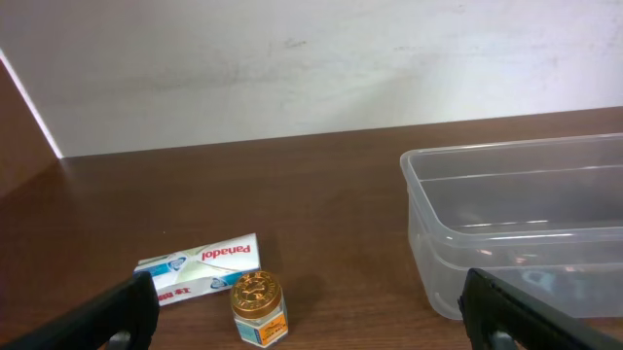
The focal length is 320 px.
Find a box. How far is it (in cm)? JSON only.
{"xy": [193, 272], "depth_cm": 29.6}
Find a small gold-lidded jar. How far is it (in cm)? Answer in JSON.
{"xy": [258, 305], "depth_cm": 23.4}
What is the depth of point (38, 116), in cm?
61.9
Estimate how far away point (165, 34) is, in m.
0.544
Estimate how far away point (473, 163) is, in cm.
30.1
